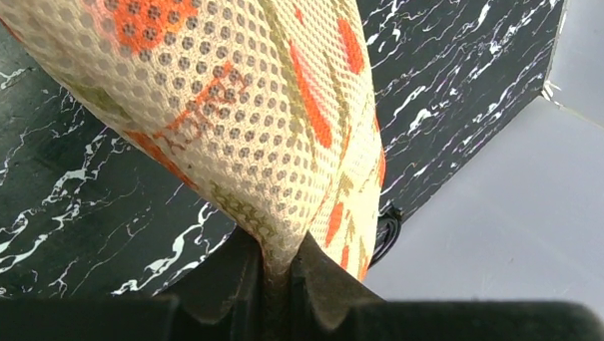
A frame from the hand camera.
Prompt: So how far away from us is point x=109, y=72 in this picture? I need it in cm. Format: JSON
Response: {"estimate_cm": 7.9}

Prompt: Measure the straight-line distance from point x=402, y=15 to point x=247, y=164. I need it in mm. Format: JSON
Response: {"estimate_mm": 365}

